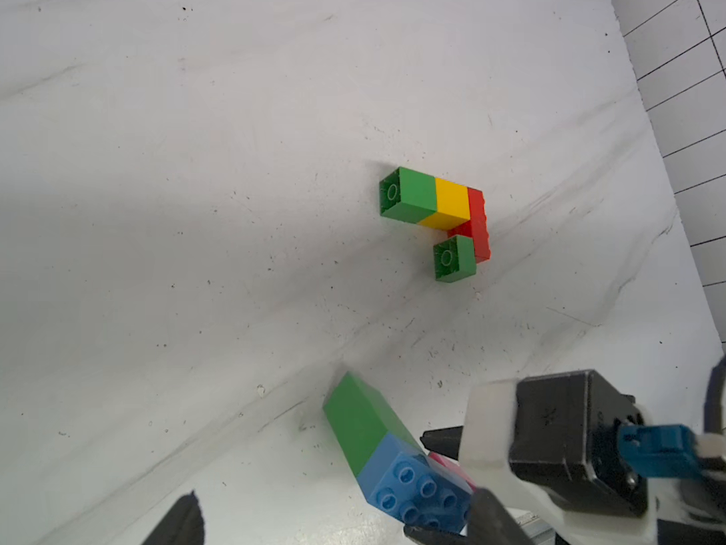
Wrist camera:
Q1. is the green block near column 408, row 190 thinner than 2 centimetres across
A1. No.

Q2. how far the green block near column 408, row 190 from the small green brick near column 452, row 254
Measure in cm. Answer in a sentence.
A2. My estimate is 6.8 centimetres.

